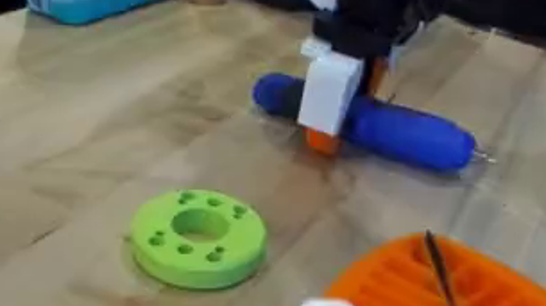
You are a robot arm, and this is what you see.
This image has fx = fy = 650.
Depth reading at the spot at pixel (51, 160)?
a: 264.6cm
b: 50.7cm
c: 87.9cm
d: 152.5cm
b: 50.7cm

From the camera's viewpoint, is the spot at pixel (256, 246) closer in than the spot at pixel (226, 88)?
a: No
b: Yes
b: Yes

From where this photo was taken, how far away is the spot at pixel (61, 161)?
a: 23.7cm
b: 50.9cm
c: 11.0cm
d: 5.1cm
b: 50.9cm

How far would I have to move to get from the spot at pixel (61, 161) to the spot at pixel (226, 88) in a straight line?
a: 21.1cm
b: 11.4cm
a: 21.1cm

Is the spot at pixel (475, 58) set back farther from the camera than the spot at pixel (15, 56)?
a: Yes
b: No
a: Yes

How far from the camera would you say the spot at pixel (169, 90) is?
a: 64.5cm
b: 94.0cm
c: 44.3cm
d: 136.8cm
a: 64.5cm

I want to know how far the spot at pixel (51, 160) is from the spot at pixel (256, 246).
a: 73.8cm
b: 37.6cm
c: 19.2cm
c: 19.2cm

